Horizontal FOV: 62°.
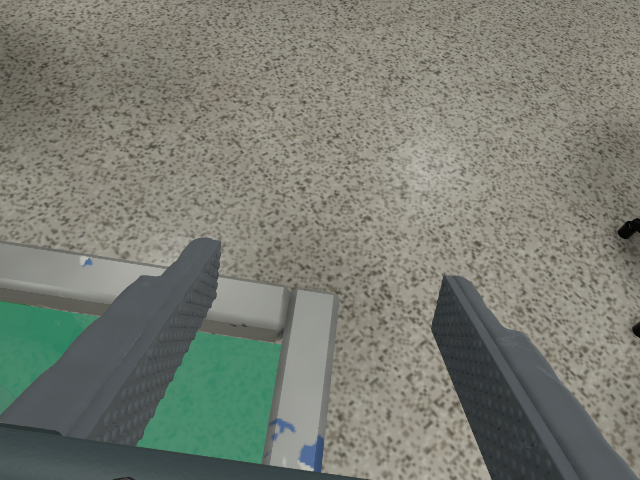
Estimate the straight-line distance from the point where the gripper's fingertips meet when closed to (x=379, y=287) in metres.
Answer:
1.322

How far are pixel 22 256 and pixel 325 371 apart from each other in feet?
0.737

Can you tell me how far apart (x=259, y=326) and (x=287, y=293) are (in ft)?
0.104

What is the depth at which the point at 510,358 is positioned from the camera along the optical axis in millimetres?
142

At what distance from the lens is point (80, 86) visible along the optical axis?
1.833m

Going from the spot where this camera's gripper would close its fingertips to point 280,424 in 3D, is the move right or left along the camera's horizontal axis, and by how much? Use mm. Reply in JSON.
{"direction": "left", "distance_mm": 27}

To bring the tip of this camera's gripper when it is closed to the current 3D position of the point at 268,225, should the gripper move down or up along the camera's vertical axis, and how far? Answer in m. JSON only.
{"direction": "up", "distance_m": 0.061}

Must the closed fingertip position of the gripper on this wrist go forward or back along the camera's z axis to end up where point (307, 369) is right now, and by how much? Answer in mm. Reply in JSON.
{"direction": "forward", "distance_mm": 139}

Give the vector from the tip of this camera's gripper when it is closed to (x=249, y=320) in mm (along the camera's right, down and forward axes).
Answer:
(-52, 37, 156)

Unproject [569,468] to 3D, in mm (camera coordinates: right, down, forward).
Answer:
(48, 44, 103)

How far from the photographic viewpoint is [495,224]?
1689 mm

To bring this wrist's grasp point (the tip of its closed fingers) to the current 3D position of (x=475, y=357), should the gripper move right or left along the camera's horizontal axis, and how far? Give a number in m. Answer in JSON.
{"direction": "right", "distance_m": 0.042}

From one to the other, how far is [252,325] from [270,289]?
0.094 feet

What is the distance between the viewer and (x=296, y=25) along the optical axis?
2.160 meters

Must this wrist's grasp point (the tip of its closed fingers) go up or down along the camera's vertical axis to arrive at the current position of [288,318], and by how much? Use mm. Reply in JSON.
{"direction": "down", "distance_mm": 37}

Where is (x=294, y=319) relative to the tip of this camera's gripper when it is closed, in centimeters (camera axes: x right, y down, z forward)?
(-2.1, 3.7, 15.7)

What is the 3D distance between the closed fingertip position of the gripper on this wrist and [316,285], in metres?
1.292

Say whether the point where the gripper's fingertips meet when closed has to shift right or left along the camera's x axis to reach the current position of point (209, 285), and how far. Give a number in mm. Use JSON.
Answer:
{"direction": "left", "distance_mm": 43}

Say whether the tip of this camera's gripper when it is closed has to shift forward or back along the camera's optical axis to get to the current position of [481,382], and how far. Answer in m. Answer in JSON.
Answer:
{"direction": "back", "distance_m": 0.060}

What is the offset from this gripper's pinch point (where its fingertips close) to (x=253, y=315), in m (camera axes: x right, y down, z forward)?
(-0.049, 0.034, 0.156)
